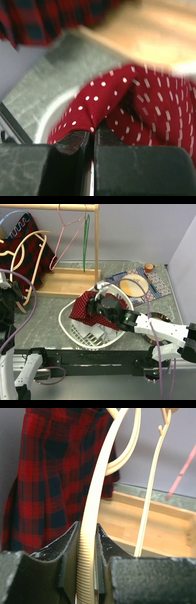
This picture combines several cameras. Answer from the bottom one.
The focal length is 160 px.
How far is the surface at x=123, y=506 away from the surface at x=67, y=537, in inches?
24.8 inches
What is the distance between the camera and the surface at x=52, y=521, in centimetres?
37.5 centimetres
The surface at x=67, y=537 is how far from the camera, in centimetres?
10.3 centimetres
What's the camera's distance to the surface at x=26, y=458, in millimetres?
275 millimetres
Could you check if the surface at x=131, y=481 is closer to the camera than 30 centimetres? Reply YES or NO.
NO
